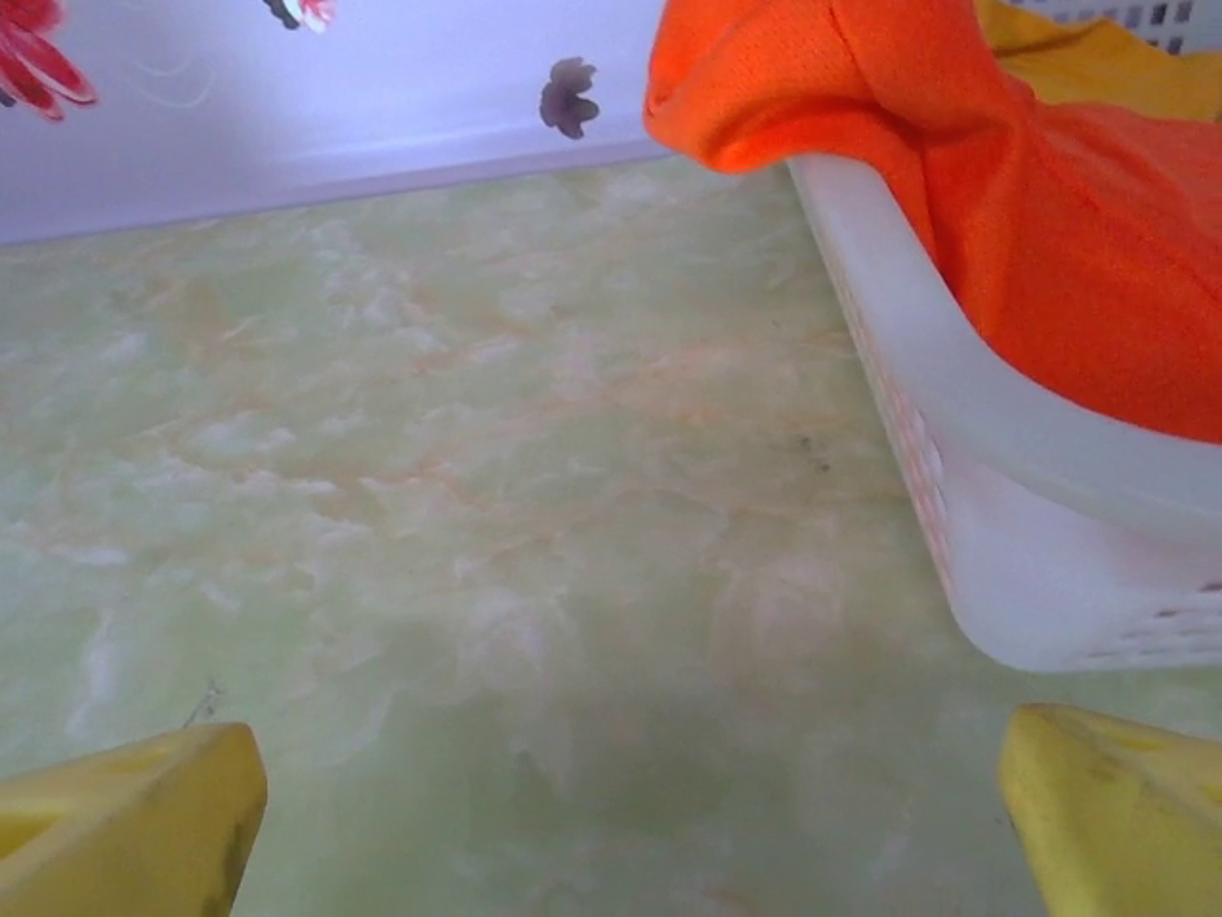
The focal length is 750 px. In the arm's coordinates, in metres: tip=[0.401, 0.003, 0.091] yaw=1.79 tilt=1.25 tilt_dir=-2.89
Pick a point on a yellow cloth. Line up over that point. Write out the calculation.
Yellow cloth: at (1093, 62)
Where the gripper would land: below the picture
Gap right in the picture: about 0.185 m
Gap up in the picture: about 0.270 m
Picture right, in the arm's axes = (cos(yaw), sin(yaw)) = (cos(1.79), sin(1.79)) = (-0.217, 0.976)
Picture up, in the arm's axes = (-sin(yaw), cos(yaw)) = (-0.976, -0.217)
Move = gap right * picture right + gap up * picture up = 0.185 * (-0.217, 0.976) + 0.270 * (-0.976, -0.217) = (-0.304, 0.122) m
New position = tip + move = (0.401, 0.003) + (-0.304, 0.122) = (0.097, 0.125) m
Distance to move = sqrt((-0.304)^2 + 0.122^2) = 0.328 m
Already lined up (within 0.02 m)? 0.328 >= 0.02, so no
